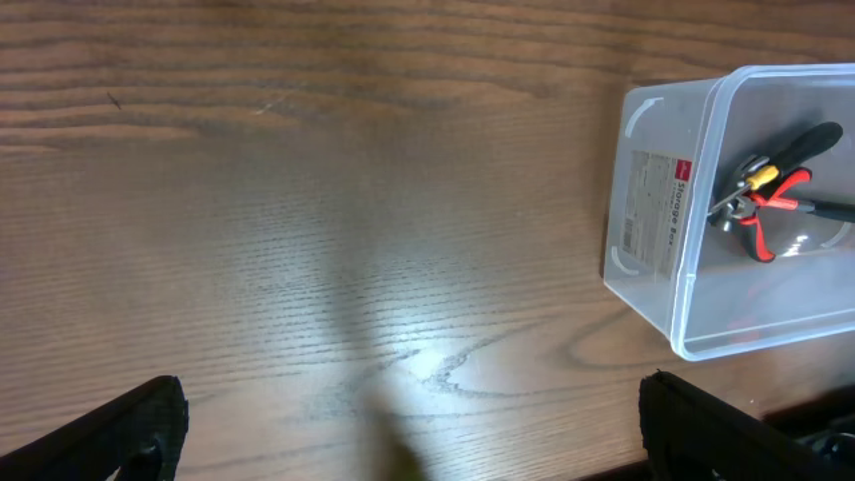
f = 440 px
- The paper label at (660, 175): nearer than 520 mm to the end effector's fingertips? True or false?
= true
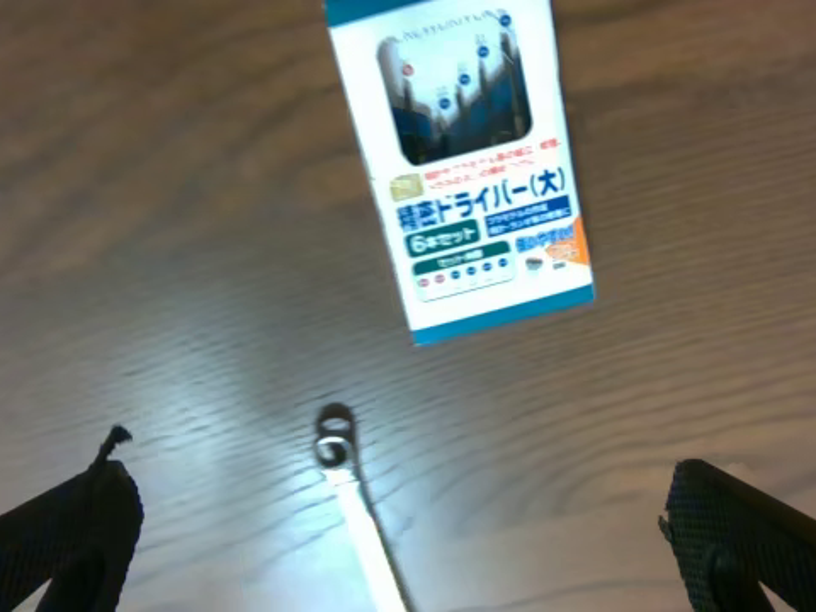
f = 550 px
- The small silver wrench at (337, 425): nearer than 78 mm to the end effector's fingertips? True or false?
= false
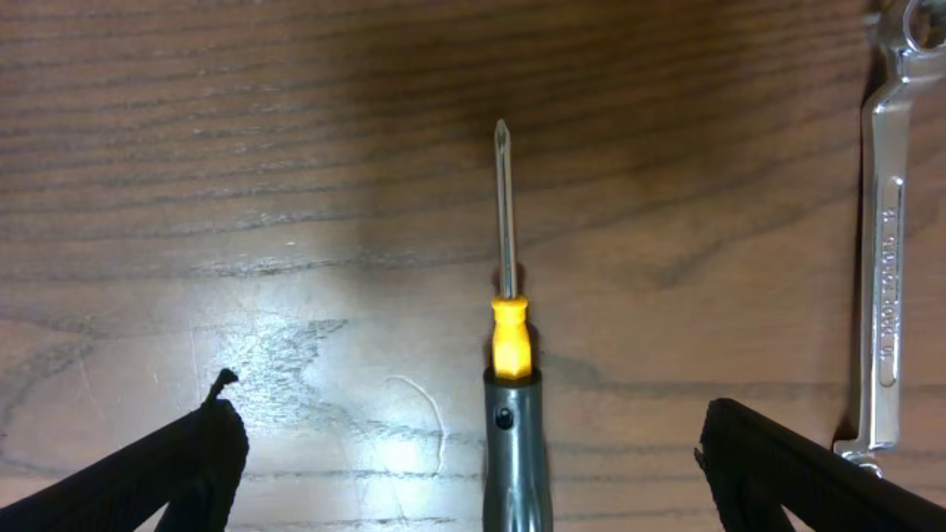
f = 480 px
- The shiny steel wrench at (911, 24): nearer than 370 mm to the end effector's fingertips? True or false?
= true
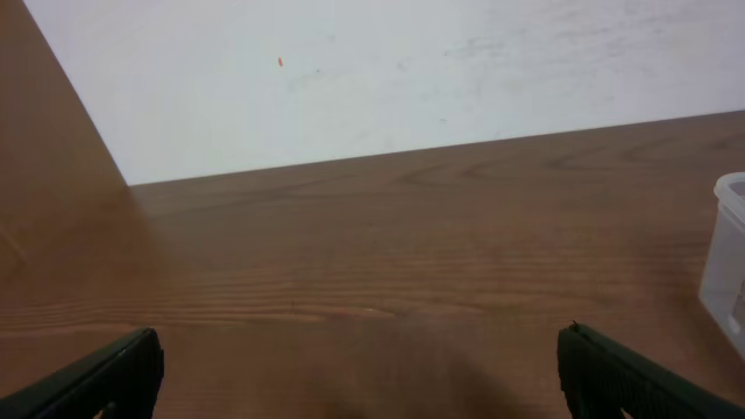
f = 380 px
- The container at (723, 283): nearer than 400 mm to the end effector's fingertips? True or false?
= true
